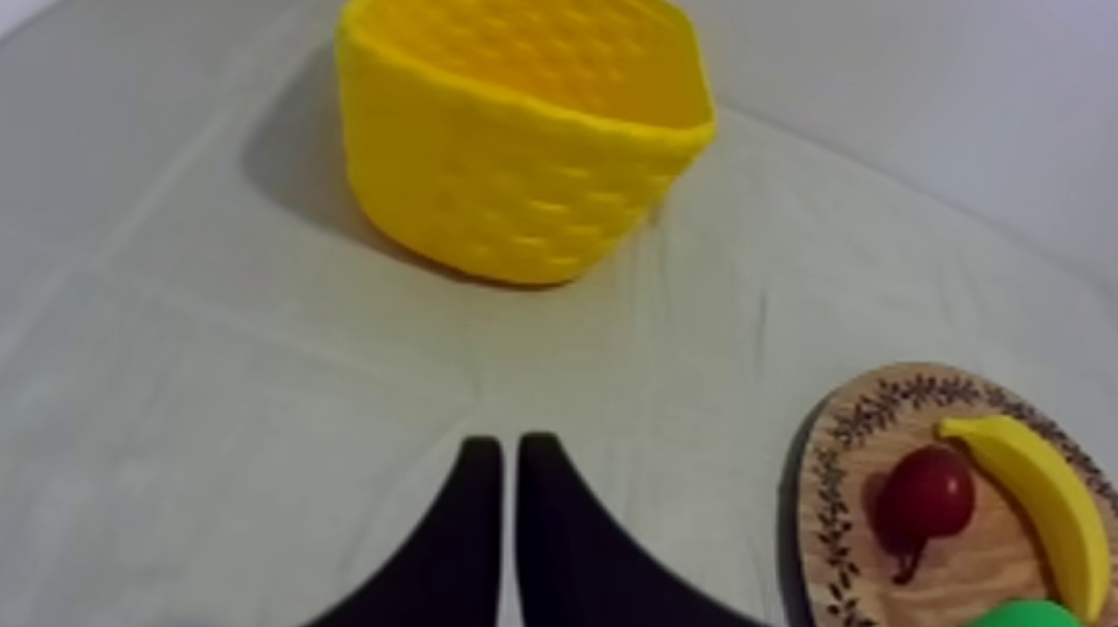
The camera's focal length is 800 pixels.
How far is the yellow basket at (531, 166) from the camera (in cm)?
38.4
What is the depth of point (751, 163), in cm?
63.6
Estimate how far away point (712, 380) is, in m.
0.42
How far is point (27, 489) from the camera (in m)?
0.27
